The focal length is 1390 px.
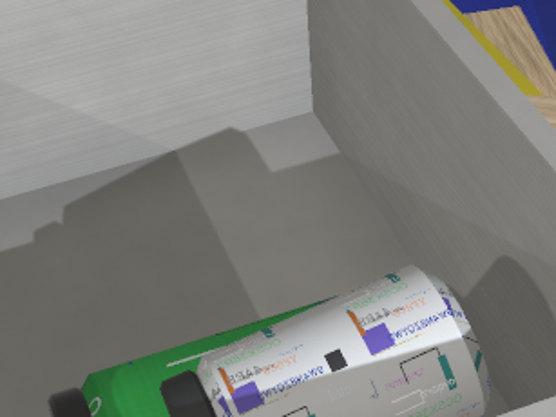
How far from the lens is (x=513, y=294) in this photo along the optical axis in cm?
62.4

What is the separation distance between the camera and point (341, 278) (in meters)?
0.74

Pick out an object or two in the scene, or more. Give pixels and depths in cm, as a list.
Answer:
- jar (330, 388): 51.7 cm

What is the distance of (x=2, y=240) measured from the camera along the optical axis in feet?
2.56

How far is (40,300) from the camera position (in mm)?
745

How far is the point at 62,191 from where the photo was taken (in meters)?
0.81

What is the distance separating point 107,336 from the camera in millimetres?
722

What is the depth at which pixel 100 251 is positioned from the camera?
77.0 cm

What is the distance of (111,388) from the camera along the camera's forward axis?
585 millimetres
